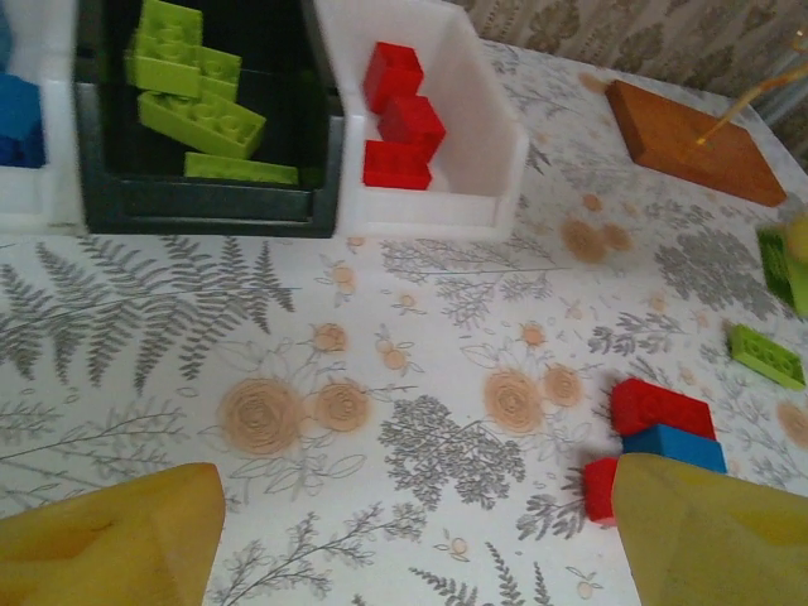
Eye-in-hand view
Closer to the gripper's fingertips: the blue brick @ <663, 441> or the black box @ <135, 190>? The black box
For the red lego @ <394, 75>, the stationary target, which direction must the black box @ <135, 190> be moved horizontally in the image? Right
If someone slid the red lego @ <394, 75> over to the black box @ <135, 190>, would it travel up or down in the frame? Down
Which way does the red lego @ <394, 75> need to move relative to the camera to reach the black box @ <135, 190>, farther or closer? Closer
